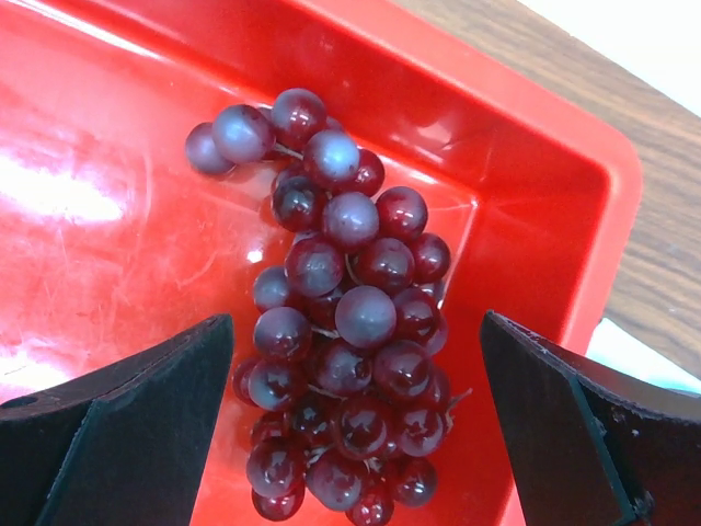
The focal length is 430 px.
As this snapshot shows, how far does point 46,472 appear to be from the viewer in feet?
0.201

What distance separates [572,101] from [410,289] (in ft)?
0.518

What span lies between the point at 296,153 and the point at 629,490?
14.1cm

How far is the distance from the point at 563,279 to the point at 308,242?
3.57 inches

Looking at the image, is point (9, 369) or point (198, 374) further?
point (9, 369)

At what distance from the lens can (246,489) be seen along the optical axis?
7.61 inches

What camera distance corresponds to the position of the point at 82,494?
7.0 centimetres

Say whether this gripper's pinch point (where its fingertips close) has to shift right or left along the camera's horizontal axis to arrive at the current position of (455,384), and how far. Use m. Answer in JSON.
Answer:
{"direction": "right", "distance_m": 0.043}

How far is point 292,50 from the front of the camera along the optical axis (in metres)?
0.135

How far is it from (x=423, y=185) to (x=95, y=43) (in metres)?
0.144

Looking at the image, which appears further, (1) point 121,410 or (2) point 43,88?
(2) point 43,88

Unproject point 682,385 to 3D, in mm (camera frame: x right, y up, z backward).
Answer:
(209, -74, -274)

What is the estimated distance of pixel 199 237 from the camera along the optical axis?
17.8 cm

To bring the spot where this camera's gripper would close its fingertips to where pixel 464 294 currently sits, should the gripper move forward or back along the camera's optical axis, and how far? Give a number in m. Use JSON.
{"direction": "forward", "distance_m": 0.051}

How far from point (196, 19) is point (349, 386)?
5.08 inches

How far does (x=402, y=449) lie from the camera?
146 mm

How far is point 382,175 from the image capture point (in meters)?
0.164

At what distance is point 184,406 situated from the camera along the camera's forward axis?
108mm

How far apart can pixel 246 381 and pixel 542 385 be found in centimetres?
10.7

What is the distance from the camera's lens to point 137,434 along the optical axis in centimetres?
8.6

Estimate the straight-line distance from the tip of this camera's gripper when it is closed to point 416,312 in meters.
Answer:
0.021

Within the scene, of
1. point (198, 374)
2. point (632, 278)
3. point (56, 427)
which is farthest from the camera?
point (632, 278)

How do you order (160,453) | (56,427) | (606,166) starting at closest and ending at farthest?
1. (56,427)
2. (160,453)
3. (606,166)

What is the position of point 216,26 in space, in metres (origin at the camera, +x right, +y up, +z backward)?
(-0.046, 0.078, -0.137)

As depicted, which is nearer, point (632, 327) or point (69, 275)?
point (69, 275)

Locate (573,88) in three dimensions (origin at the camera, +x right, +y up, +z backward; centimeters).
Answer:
(11.5, 9.8, -23.0)

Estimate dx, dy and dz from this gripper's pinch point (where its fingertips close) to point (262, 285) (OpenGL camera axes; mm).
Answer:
(-34, 12, -10)
